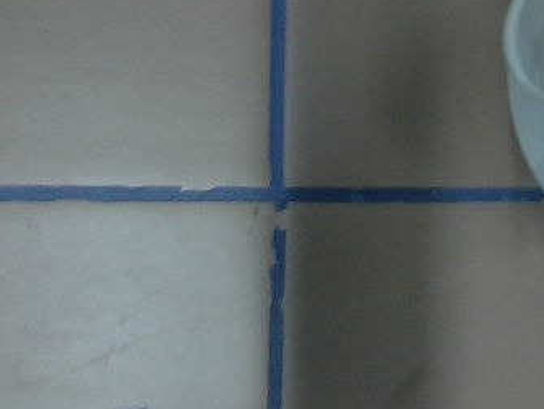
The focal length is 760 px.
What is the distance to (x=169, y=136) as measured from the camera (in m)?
0.49

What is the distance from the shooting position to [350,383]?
1.699ft

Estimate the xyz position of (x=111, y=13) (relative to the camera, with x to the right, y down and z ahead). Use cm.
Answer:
(-10.1, -12.1, 47.8)

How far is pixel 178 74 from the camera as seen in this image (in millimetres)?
484

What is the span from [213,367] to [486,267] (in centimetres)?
19.4

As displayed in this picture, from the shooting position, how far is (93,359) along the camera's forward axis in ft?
1.69

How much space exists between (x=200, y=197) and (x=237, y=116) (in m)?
0.06

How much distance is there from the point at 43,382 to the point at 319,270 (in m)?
0.20

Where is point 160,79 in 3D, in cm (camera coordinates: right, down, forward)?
(-7.1, -8.0, 48.5)

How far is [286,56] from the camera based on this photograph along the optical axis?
48.2cm

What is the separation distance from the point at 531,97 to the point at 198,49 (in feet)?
0.68

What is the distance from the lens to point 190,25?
18.86 inches

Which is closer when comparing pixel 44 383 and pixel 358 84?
pixel 358 84

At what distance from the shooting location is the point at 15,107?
487 millimetres

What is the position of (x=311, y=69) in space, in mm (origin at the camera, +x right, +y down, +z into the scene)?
(25, -87, 484)

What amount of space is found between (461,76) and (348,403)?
232 millimetres

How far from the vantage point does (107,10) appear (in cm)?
47.7

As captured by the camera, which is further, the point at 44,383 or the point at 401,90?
the point at 44,383

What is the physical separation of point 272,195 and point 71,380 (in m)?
0.18

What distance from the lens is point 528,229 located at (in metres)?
0.50
